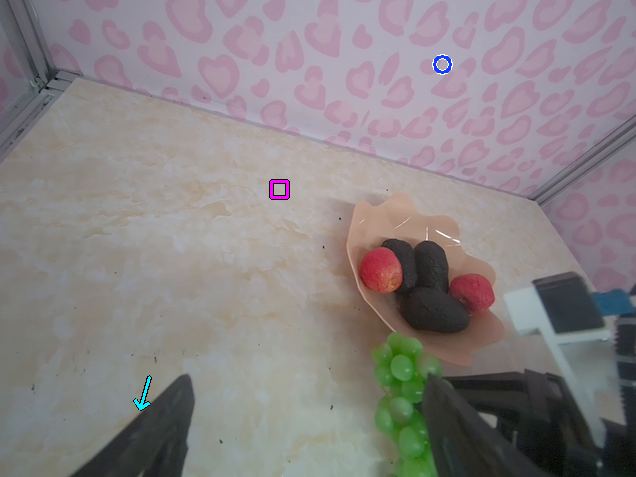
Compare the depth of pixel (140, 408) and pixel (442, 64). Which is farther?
pixel (442, 64)
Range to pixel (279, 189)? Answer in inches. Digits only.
18.2
